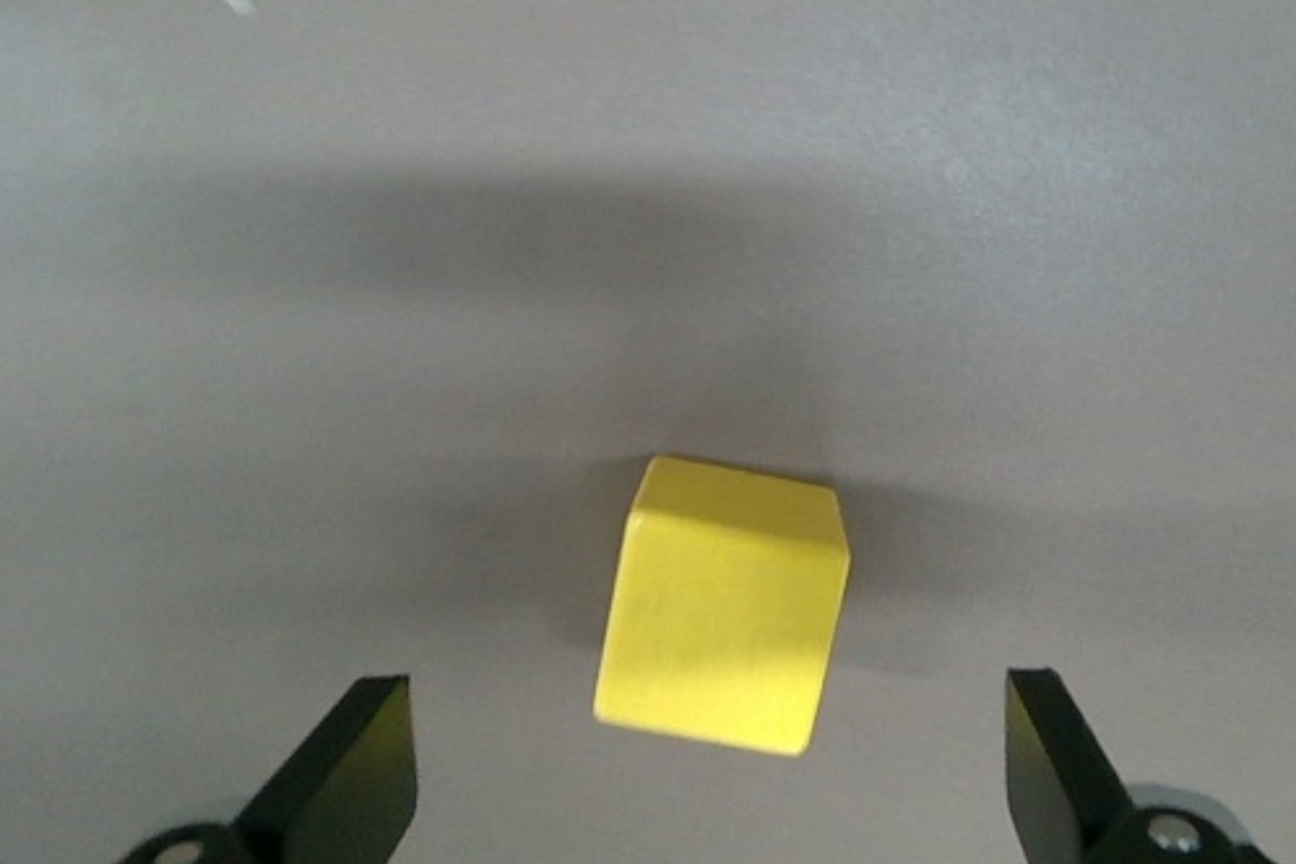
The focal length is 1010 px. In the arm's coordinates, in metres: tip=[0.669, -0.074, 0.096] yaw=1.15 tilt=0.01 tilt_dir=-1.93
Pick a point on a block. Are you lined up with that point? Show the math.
Block: at (722, 605)
Spot straight below the gripper: (727, 566)
Gap right in the image ≈ -0.001 m
Gap up in the image ≈ -0.009 m
Image right, in the arm's axes = (cos(yaw), sin(yaw)) = (cos(1.15), sin(1.15)) = (0.408, 0.913)
Image up, in the arm's axes = (-sin(yaw), cos(yaw)) = (-0.913, 0.408)
Move = gap right × image right + gap up × image up = -0.001 × (0.408, 0.913) + (-0.009) × (-0.913, 0.408) = (0.008, -0.005) m
Goal = tip + move = (0.669, -0.074) + (0.008, -0.005) = (0.677, -0.079) m
Length of the move = √(0.008² + (-0.005)²) = 0.009 m
Lined up (within 0.02 m)? 0.009 < 0.02, so yes
